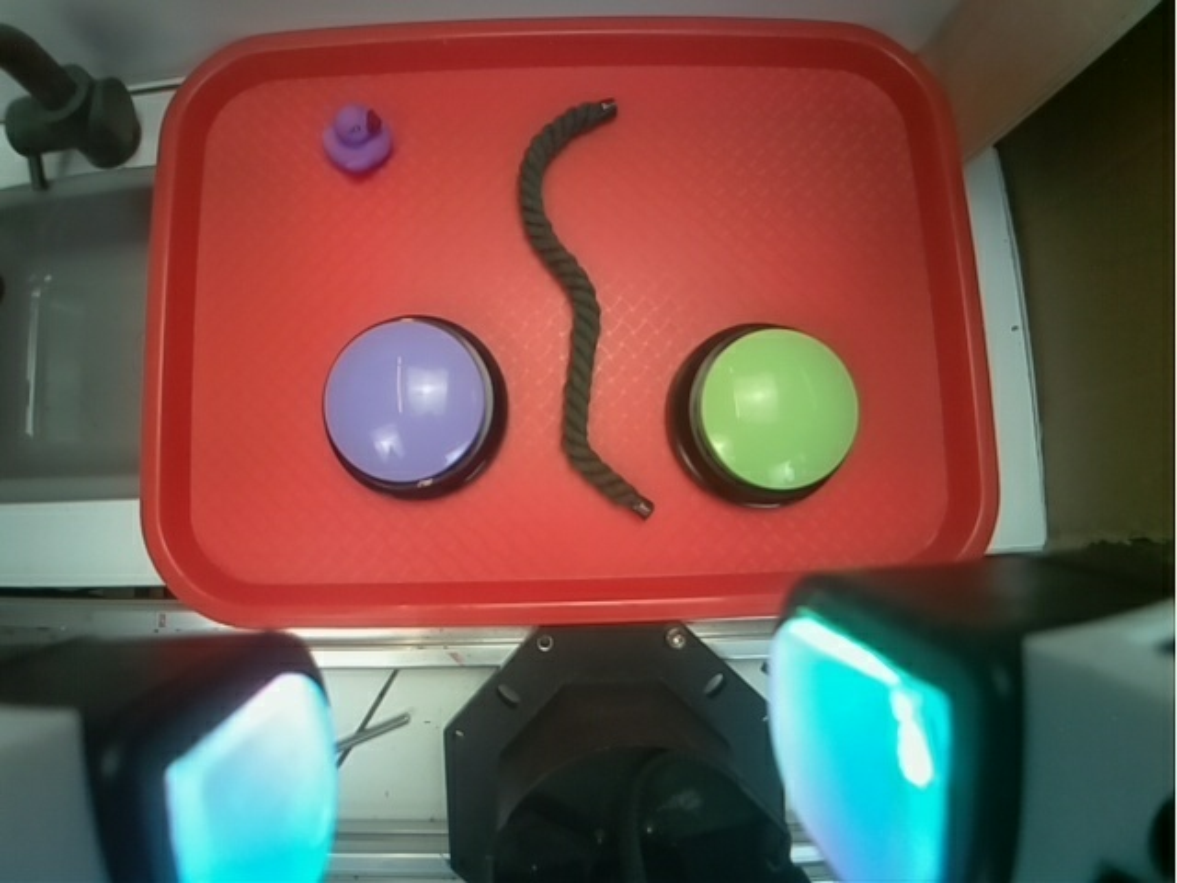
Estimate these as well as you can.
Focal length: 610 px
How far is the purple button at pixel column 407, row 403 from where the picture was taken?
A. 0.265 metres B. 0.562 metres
A.
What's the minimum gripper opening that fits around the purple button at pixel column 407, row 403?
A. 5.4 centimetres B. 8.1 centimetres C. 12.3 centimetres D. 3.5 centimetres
B.
